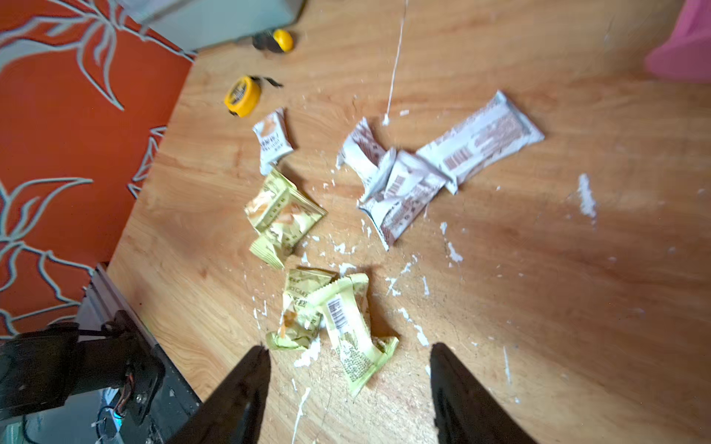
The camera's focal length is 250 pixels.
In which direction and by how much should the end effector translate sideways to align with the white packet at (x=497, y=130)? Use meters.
0.113 meters to the right
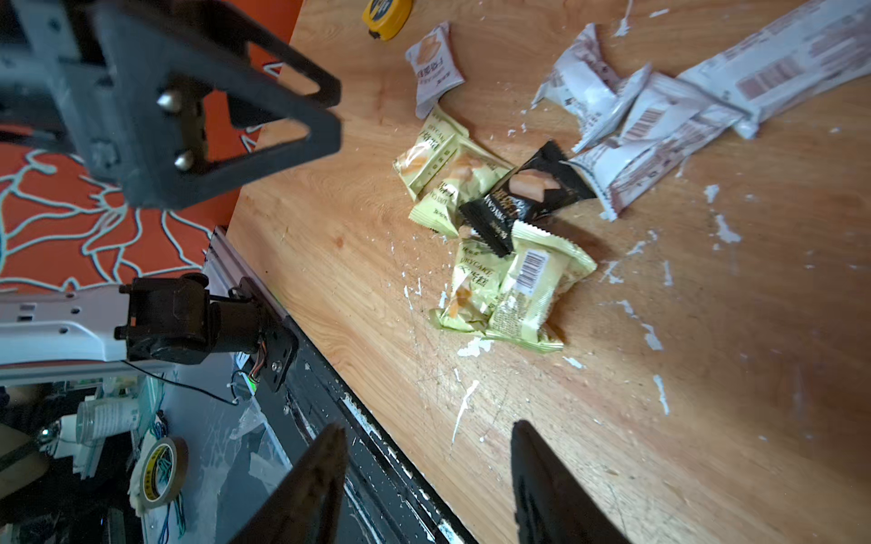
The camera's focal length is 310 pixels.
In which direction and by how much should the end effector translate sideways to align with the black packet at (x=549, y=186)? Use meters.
0.081 meters to the right
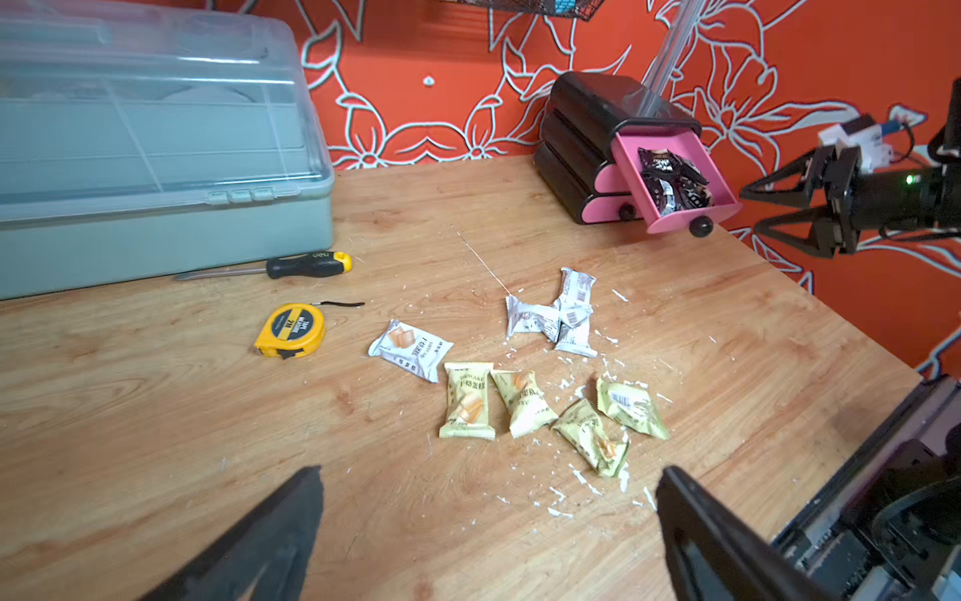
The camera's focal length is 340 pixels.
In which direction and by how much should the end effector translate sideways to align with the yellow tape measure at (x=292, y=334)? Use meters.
0.205 meters to the left
